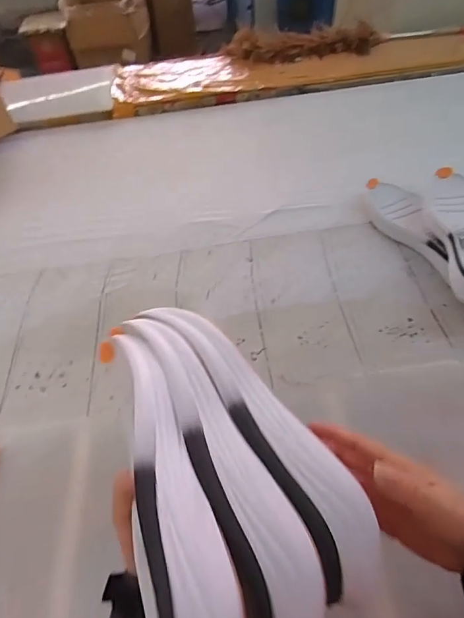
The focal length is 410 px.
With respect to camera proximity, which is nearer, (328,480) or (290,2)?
(328,480)

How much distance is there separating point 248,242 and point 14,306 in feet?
1.36

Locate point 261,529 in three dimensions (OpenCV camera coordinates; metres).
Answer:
(0.018, 0.133, 0.261)

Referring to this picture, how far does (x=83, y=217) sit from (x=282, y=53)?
69.7 cm

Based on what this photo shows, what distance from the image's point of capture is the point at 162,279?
0.71 m

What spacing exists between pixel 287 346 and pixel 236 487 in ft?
1.18

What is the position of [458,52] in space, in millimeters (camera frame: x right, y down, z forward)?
(645, -733, 1144)

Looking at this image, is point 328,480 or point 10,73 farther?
point 10,73

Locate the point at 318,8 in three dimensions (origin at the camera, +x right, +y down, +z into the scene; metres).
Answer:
(0.409, -1.428, 1.882)

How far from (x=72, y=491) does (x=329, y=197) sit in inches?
24.73

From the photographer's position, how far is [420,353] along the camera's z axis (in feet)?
1.97

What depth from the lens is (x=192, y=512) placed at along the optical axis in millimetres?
268

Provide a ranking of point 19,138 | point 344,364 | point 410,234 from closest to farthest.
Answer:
point 344,364 < point 410,234 < point 19,138

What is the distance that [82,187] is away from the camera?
0.94 meters

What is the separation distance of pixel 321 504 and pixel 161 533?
0.339 feet

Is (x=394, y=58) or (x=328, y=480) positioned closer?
(x=328, y=480)

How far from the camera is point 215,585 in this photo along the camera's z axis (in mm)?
238

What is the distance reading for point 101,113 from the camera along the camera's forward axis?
1.01m

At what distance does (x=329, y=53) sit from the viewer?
1075 millimetres

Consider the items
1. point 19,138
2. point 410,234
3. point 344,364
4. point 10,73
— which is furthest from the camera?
point 10,73

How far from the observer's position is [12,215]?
0.86 m

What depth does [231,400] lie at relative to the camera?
1.068ft

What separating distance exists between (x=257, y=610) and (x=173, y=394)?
5.70 inches
